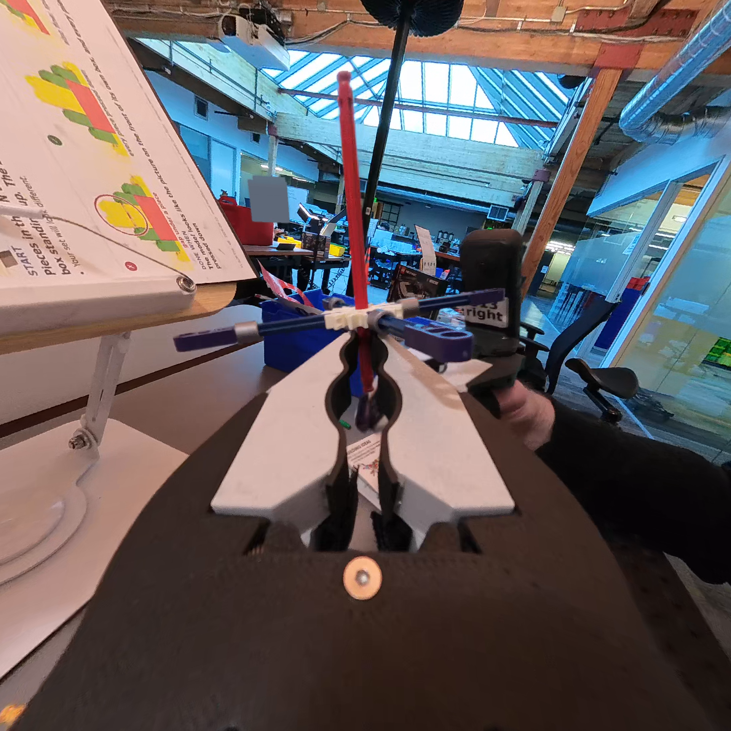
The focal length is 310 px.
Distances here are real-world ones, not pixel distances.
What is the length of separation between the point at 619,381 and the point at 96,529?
0.728m

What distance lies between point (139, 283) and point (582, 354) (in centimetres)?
533.3

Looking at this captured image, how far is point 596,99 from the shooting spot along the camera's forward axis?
9.466 ft

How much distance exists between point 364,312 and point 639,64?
4.445 metres

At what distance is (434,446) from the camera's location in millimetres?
77

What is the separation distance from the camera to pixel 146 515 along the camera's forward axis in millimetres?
62

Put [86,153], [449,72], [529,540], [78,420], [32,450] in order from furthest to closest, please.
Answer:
[449,72], [78,420], [32,450], [86,153], [529,540]

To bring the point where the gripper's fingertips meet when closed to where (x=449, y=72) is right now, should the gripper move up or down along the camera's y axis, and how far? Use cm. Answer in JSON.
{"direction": "up", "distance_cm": 455.8}

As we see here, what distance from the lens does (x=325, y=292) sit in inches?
157.54

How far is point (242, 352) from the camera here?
0.524 m

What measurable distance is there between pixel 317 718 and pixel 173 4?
632.1 centimetres

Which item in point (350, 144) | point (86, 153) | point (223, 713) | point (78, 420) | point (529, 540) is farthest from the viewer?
point (78, 420)

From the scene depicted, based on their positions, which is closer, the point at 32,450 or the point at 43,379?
the point at 32,450

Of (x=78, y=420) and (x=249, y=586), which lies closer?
(x=249, y=586)

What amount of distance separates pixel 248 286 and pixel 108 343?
9.218 ft

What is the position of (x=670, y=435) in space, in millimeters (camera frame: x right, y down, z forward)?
(2750, 634, 2767)

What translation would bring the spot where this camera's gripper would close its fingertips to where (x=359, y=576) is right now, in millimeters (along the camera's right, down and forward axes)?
(-1, 51, -100)

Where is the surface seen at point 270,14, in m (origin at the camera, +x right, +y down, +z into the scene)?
(-1.034, -3.804, 3.325)

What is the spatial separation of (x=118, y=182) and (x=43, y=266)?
9.2cm

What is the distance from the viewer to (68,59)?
8.62 inches

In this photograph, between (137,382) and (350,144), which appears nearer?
(350,144)

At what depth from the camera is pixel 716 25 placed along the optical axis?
1.901 meters

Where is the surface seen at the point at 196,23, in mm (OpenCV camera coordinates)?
(-2081, -4210, 3779)

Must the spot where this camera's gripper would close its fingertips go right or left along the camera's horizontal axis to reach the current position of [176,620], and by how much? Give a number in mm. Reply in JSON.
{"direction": "left", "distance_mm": 28}

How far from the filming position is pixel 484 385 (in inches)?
7.74

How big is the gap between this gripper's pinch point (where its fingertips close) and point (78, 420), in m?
0.340

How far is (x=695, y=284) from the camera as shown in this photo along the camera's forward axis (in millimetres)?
3049
